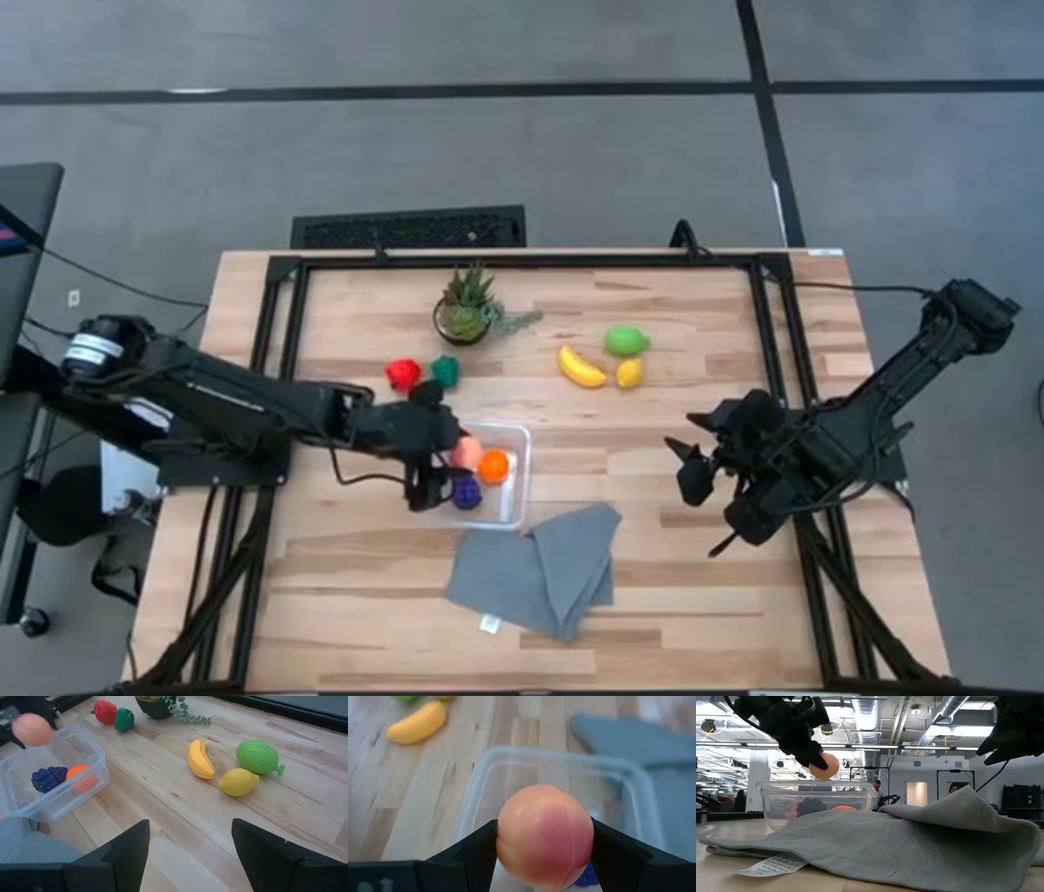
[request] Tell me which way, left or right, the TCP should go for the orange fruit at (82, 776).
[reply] Left.
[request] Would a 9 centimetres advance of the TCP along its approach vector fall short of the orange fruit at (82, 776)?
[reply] Yes.
